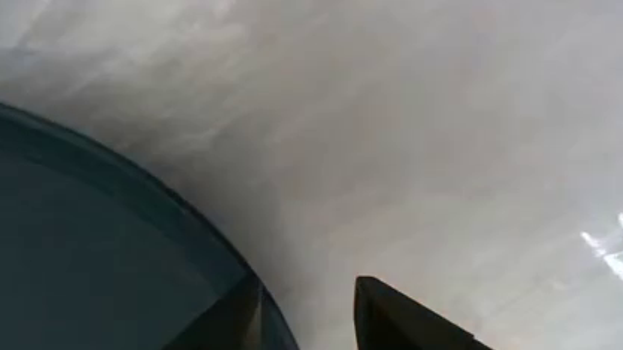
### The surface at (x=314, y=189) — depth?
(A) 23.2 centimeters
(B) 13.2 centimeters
(B) 13.2 centimeters

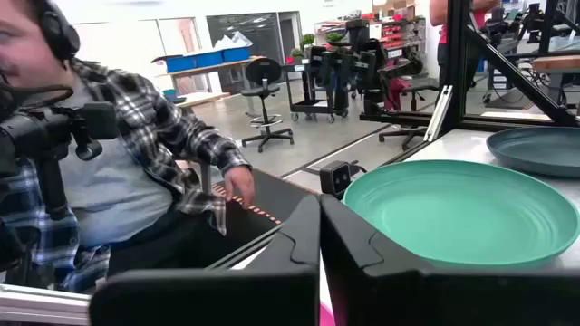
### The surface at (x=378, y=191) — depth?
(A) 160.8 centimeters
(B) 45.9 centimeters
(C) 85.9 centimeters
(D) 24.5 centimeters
(B) 45.9 centimeters

